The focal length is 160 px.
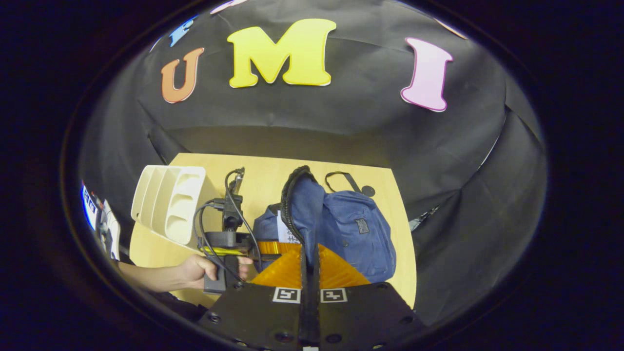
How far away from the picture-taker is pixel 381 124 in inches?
17.34

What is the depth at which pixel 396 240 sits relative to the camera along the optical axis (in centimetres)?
41.8

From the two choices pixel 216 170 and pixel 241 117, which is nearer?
pixel 241 117

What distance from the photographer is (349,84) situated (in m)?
0.366

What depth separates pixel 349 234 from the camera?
37.7 centimetres

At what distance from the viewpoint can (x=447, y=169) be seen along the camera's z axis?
0.482m

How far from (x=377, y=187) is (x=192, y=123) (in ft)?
2.740

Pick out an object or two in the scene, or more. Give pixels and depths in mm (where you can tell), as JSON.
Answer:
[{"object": "schoolbag", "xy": [351, 229], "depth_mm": 386}, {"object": "white bookshelf", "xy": [167, 200]}]

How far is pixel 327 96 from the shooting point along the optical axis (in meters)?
0.410

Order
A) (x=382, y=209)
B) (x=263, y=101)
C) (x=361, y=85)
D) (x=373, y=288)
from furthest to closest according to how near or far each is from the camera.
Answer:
1. (x=382, y=209)
2. (x=263, y=101)
3. (x=361, y=85)
4. (x=373, y=288)

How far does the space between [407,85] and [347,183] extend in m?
0.438

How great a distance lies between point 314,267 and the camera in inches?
3.84

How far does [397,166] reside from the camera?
59.6 cm

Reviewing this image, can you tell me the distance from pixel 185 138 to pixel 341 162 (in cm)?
76.4

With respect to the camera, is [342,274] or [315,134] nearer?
[342,274]

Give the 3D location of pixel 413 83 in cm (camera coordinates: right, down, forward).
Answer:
(28.1, -30.5, 28.9)

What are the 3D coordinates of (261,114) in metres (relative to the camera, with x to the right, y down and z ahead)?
(-0.178, -0.257, 0.480)

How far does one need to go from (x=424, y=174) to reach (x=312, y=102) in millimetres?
562
